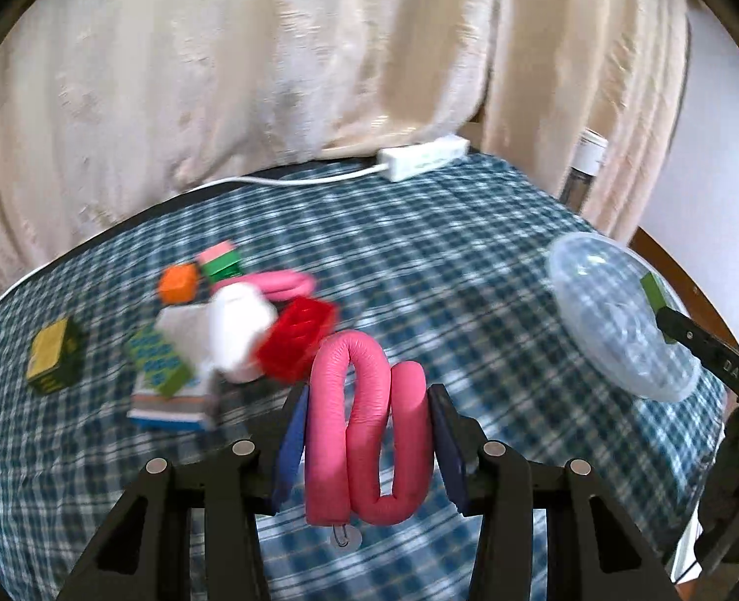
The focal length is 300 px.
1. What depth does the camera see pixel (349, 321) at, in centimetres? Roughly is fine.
Around 24 cm.
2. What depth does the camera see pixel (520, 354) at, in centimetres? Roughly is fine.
Around 22 cm.
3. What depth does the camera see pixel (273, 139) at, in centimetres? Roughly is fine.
Around 37 cm.
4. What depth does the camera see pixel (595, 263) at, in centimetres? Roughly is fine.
Around 31 cm.
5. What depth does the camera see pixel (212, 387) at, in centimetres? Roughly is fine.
Around 18 cm.
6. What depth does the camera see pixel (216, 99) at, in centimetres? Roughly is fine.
Around 30 cm.
